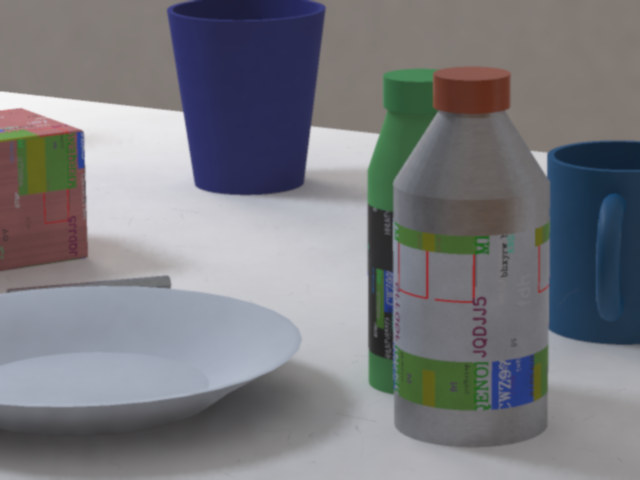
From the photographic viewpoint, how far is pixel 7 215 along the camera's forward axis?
4.248 feet

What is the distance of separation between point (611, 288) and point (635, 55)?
3.150 metres

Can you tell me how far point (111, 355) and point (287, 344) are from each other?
0.091 meters

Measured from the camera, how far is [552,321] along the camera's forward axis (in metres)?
1.183

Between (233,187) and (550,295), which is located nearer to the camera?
(550,295)

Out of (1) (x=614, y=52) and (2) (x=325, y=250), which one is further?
(1) (x=614, y=52)

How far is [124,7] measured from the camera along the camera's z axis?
4.009 meters

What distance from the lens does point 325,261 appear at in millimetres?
1312

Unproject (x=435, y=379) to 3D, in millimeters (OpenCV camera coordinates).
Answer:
(45, 54, 1024)

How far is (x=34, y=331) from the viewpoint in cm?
115.3

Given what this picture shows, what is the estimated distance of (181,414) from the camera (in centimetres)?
105.3

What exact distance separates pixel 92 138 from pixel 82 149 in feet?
0.996

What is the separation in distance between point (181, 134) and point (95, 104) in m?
0.117

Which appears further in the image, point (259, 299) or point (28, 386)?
point (259, 299)

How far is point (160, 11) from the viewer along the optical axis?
4.025 m

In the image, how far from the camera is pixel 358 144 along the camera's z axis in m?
1.586

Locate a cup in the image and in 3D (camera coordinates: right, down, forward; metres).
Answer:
(247, 90), at (-0.039, -0.081, 1.434)

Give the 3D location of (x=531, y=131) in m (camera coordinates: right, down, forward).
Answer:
(0.338, -0.173, 4.218)
